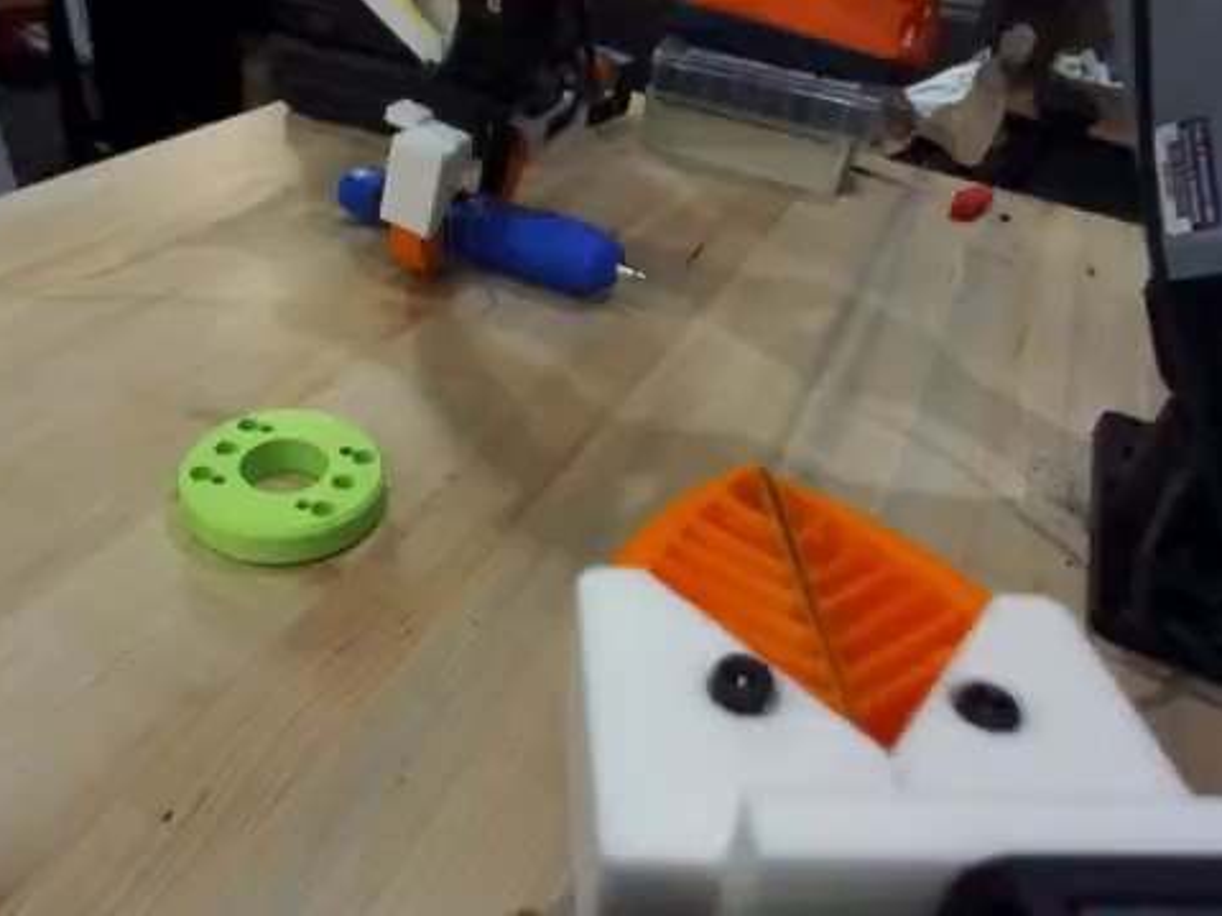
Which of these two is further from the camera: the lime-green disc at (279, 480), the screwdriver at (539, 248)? The screwdriver sits farther back.
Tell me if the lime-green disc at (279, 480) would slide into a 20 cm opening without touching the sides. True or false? true
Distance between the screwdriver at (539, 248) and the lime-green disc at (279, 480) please Best guess: 24.9 cm.
